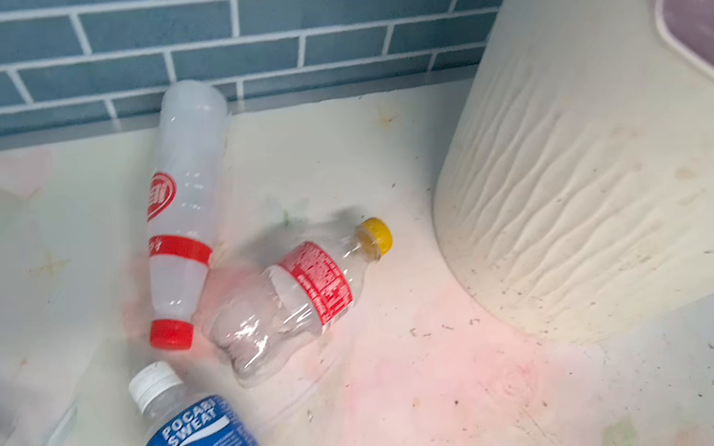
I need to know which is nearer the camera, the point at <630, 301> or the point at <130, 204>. point at <630, 301>
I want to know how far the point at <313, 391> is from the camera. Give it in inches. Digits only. 13.7
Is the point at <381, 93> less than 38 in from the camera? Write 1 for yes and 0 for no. 1
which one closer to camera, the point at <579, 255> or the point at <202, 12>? point at <579, 255>
